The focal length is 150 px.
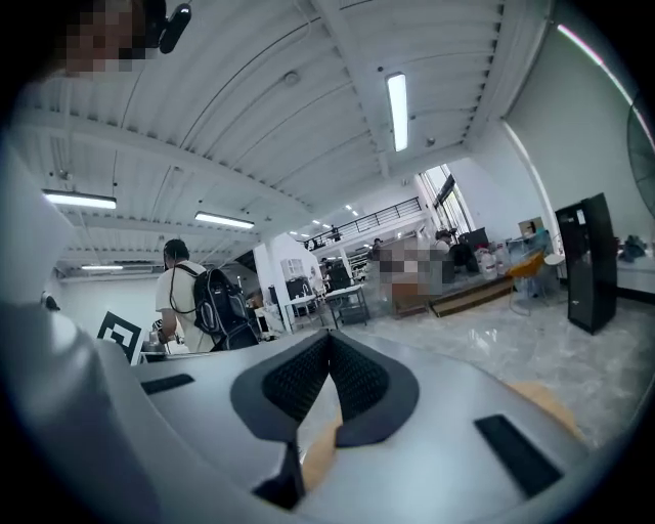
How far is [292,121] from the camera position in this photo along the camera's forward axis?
4.711 ft

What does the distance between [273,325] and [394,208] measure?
5.893m

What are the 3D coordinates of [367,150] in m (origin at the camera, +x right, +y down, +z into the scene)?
(0.628, -1.772, 2.294)

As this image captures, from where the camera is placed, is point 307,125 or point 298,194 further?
point 298,194

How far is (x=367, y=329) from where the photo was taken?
2.762 m

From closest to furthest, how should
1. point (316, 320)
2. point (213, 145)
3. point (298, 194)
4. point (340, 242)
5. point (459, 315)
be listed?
point (213, 145) < point (459, 315) < point (298, 194) < point (316, 320) < point (340, 242)

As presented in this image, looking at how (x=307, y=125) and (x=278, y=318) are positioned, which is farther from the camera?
(x=278, y=318)

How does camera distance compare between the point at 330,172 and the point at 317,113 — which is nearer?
the point at 317,113

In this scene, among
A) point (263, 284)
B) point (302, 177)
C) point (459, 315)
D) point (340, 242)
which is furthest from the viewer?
point (340, 242)

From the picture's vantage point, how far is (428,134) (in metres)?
2.019

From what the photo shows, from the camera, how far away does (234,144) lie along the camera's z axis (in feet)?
4.792

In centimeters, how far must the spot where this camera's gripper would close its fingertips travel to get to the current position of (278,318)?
439.7

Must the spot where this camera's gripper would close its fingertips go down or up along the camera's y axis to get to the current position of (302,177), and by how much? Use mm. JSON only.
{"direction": "up", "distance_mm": 1451}

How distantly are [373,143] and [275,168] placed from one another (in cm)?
160.7

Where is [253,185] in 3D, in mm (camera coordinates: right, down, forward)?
(-1227, -1096, 2165)

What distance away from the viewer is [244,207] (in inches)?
111.33

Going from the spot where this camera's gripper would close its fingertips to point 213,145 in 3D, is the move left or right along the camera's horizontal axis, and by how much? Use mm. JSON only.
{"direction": "left", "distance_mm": 1387}

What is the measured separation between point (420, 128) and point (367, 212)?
4.228 meters

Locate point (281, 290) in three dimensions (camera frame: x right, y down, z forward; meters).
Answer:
(-1.348, 0.967, 4.067)

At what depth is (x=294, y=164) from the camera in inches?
86.20

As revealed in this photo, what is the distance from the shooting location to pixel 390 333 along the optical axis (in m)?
2.287

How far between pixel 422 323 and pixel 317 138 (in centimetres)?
321.3

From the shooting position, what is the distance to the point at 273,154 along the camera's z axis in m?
1.853

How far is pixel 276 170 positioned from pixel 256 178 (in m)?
0.365

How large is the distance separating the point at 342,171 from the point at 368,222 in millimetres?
3625

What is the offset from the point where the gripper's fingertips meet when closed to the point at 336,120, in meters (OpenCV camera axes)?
(0.072, -1.751, 1.467)

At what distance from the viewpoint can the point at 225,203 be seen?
247.3 centimetres
